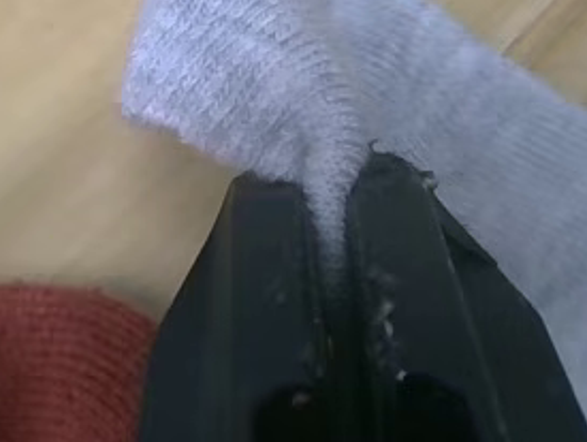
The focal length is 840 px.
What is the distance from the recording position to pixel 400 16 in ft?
0.400

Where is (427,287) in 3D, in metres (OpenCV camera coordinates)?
(0.011, 0.005, 0.073)

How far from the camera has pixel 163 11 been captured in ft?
0.341

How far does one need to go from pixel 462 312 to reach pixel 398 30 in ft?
0.196

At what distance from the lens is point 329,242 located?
0.085 m

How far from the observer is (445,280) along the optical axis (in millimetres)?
74

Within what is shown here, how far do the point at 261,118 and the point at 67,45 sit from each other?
7.3 centimetres

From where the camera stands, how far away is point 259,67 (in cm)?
9.7

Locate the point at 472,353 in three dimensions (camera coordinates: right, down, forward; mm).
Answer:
(14, 10, 68)

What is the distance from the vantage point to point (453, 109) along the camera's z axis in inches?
4.65

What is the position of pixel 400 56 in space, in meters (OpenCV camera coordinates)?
(0.015, -0.023, 0.118)

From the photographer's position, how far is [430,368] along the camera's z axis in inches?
2.61

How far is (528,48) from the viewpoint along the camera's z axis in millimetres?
159

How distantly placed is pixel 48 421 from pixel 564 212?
71 mm

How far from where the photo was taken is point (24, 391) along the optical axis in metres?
0.109
